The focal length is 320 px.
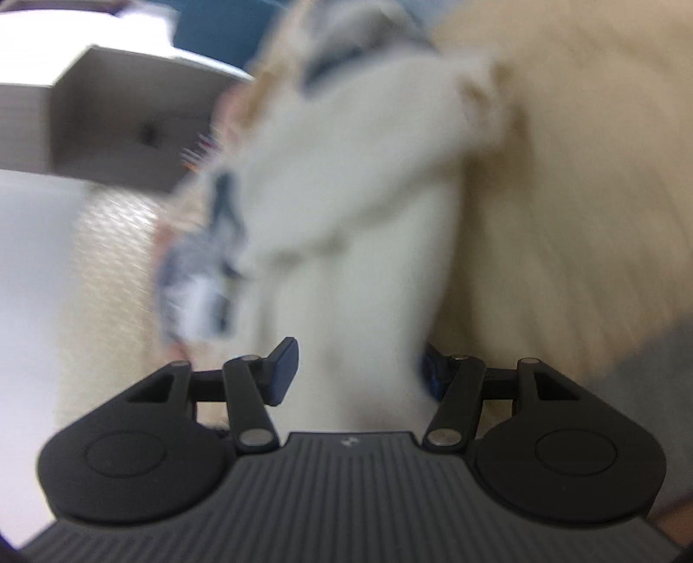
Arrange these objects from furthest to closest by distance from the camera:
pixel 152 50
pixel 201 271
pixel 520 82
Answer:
pixel 152 50 → pixel 201 271 → pixel 520 82

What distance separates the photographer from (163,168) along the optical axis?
129.1cm

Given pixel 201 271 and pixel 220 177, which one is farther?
pixel 201 271

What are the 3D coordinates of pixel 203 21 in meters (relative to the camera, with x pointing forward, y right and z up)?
(0.917, -0.610, 1.020)

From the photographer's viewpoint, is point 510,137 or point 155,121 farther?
point 155,121

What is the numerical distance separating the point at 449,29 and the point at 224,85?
54.86 inches

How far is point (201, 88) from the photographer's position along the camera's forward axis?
46.43 inches

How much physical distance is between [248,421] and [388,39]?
9.31 inches

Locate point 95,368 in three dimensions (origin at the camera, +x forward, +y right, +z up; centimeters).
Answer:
(76.6, -83.4, -32.0)

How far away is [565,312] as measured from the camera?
106mm

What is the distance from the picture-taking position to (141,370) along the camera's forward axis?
85.6 cm

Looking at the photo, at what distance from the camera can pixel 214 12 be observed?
897mm

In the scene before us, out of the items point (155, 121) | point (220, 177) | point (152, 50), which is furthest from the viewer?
point (155, 121)

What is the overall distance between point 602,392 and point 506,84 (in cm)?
15.1

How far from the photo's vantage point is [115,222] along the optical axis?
1019 millimetres

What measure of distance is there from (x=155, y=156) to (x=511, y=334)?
1.66 m

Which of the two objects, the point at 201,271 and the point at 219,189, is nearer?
the point at 219,189

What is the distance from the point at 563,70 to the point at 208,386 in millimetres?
193

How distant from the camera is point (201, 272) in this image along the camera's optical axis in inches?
28.82

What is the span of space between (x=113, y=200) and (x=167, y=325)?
782mm

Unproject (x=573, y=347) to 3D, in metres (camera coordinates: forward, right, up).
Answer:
(0.101, 0.085, -0.030)

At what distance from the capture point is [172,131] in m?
1.30

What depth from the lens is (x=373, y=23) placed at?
0.18m
